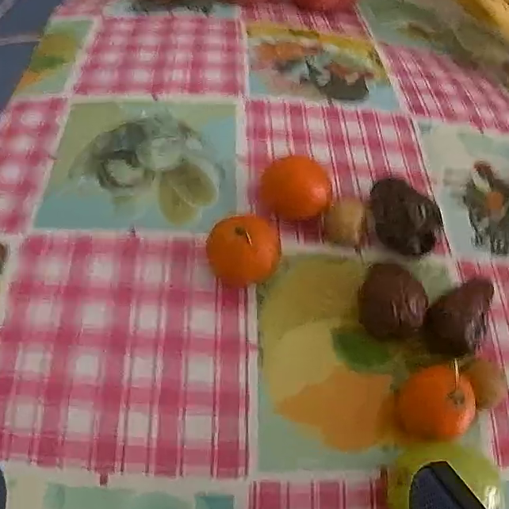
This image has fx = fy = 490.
Query: What's the orange at <294, 184>'s width? In millimeters, please. A rough figure will do.
Result: 39
